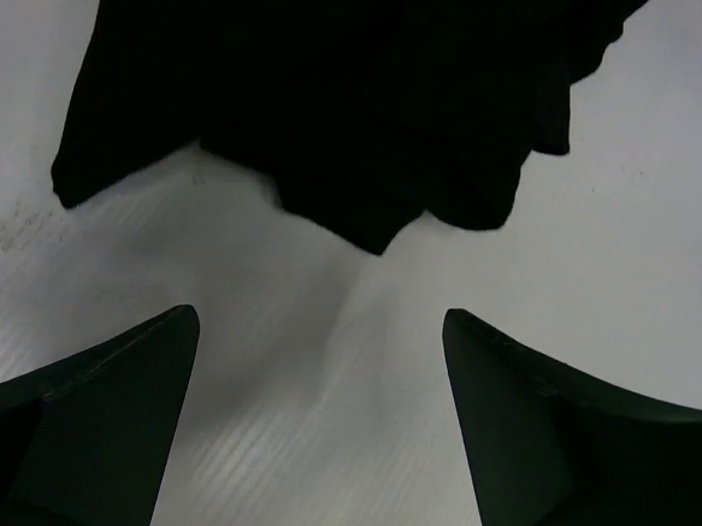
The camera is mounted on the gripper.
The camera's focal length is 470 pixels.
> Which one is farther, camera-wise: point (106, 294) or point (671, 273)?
point (671, 273)
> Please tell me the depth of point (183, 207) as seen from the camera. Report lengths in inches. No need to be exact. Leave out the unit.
6
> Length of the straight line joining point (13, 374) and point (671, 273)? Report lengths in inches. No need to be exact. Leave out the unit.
13
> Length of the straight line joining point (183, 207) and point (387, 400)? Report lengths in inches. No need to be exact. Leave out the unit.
4
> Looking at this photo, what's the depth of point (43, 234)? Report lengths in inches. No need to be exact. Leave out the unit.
6
